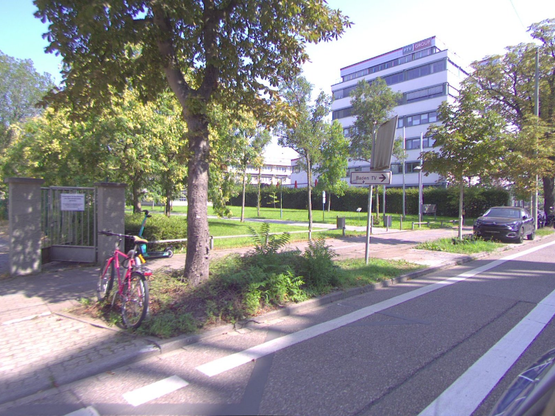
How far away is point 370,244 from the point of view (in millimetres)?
12489

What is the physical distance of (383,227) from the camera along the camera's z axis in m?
19.8

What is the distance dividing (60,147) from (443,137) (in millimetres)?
12774

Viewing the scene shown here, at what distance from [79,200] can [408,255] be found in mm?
9831

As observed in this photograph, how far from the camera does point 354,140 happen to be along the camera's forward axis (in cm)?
2232

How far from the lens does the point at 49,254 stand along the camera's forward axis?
318 inches

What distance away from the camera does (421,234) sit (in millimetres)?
16408

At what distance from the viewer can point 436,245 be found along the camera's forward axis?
12.0 metres

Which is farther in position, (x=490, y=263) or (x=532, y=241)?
(x=532, y=241)

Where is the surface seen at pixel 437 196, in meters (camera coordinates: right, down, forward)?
(17.69, -1.24, 39.63)

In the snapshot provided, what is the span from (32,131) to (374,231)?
14.5 m

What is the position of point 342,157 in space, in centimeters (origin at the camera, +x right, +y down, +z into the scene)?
(724, -552, 3940)

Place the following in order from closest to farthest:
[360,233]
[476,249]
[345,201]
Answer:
[476,249]
[360,233]
[345,201]

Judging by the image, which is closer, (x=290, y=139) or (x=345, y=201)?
(x=290, y=139)

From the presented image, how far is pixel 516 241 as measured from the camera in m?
15.3

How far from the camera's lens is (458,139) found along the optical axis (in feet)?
40.8

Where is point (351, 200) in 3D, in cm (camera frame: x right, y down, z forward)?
(991, -93, 4717)

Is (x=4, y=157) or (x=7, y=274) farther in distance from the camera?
(x=4, y=157)

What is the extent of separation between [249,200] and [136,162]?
52072 millimetres

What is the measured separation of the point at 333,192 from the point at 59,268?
43699 millimetres

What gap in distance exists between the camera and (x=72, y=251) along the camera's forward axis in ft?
26.6

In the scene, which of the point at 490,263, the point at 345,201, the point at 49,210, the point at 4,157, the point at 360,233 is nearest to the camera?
the point at 49,210

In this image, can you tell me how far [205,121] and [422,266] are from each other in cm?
620
